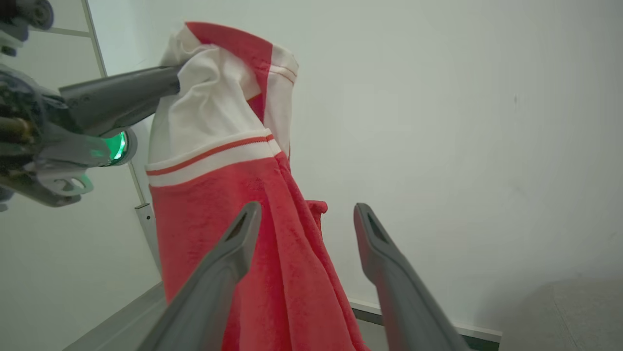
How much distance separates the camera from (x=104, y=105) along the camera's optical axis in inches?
4.49

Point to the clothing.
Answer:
[214,205]

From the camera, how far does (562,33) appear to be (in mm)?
330

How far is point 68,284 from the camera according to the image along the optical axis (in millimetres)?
607

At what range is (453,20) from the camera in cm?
39.0

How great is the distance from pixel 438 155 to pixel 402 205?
0.14 meters

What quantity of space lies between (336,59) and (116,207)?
29.94 inches

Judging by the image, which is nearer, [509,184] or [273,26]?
[509,184]

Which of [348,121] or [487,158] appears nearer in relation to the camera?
[487,158]

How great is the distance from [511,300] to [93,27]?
1469 mm

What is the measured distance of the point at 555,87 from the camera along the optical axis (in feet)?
1.17

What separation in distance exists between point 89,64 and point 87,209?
461mm

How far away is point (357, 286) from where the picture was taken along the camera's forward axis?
2.278ft

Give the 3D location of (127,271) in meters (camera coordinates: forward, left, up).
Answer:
(0.743, 0.586, -0.247)

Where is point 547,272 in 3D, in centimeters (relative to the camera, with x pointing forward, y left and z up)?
(45.3, -48.4, -16.0)

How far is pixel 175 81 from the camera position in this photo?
0.14m

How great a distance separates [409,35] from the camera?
42.9 cm

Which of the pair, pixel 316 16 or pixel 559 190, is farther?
pixel 316 16
